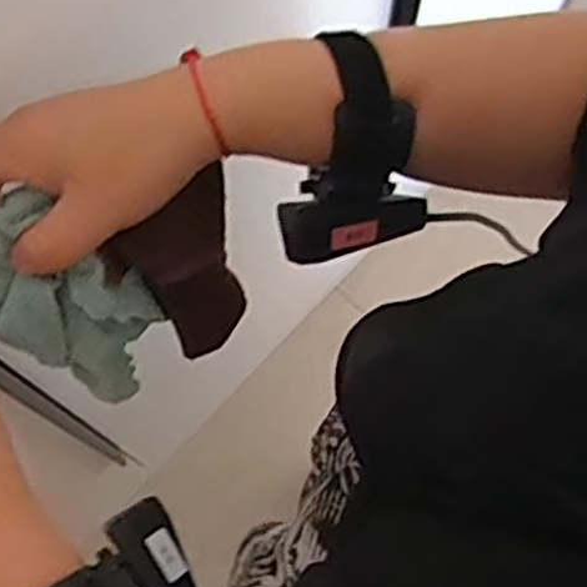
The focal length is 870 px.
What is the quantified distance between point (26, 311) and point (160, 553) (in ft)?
0.431

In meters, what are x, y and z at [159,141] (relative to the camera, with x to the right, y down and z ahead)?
(-0.057, -0.064, 0.376)

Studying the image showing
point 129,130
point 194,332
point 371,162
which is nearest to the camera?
point 129,130

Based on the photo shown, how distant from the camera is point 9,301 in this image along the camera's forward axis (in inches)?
16.18

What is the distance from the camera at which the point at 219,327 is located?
456 millimetres

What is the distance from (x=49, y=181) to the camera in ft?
1.253

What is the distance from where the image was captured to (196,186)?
427 mm

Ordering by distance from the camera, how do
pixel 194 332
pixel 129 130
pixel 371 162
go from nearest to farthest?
pixel 129 130 < pixel 371 162 < pixel 194 332

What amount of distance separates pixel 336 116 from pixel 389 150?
34mm

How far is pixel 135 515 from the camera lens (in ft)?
1.355

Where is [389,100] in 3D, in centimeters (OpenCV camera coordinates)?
(4.2, -8.5, 39.0)

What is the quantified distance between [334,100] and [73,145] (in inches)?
4.46

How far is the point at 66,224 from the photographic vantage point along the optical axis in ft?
1.264

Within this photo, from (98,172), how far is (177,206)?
0.055 m

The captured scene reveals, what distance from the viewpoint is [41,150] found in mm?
378

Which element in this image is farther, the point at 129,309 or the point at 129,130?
the point at 129,309

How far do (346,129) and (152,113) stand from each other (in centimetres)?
8.6

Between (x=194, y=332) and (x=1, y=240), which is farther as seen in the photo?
(x=194, y=332)

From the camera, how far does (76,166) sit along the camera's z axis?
0.376m

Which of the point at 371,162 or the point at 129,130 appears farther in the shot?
the point at 371,162

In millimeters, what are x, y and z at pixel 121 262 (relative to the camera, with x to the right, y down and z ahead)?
(-80, -14, 407)

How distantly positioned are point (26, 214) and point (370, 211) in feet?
0.524

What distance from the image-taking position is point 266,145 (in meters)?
0.394
